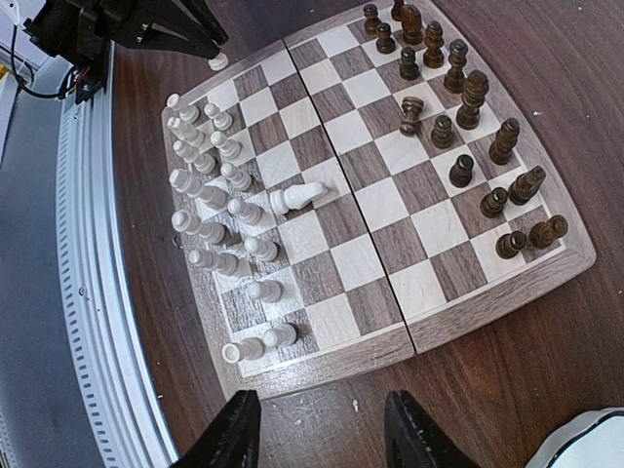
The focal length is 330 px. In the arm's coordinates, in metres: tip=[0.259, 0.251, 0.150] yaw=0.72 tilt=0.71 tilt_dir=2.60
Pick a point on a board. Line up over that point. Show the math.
Board: at (388, 267)
Where the gripper would land: (367, 361)
Error right in the image ≈ 0.015 m
Error up in the image ≈ 0.060 m
Image right, in the arm's axes = (cos(yaw), sin(yaw)) = (cos(0.72), sin(0.72)) = (0.752, 0.659)
Image up, in the arm's axes = (-sin(yaw), cos(yaw)) = (-0.659, 0.752)
Move = error right × image right + error up × image up = 0.015 × (0.752, 0.659) + 0.060 × (-0.659, 0.752) = (-0.028, 0.055) m
Goal = tip + move = (0.259, 0.251) + (-0.028, 0.055) = (0.231, 0.306) m
Length of the move = √((-0.028)² + 0.055²) = 0.062 m
Already lined up (within 0.02 m)? 0.062 ≥ 0.02, so no
